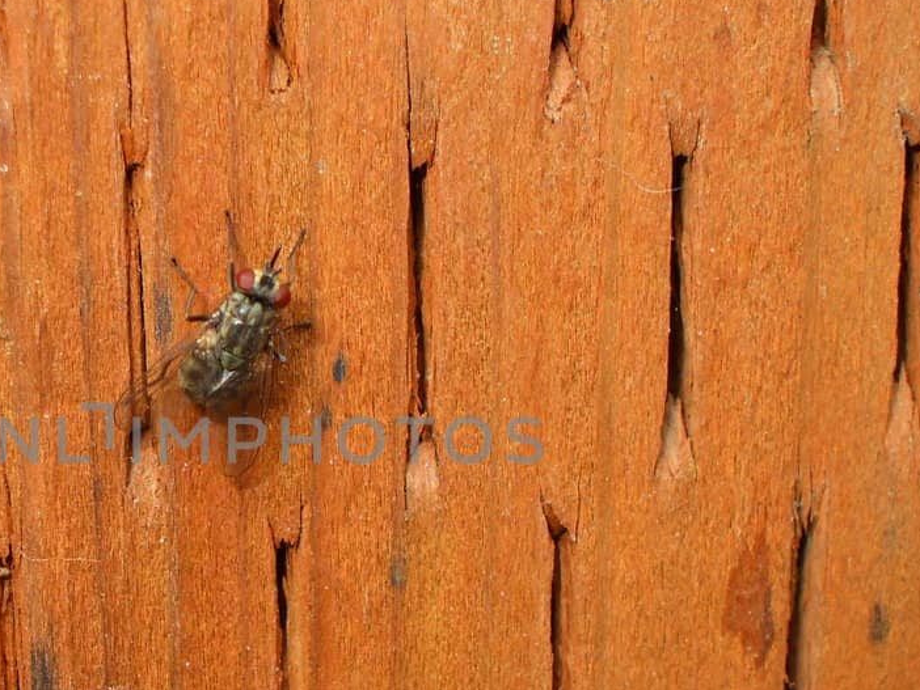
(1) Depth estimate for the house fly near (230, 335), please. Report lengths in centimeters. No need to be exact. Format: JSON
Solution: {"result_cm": 7}
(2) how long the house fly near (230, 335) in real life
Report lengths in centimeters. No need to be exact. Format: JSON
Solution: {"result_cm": 1}
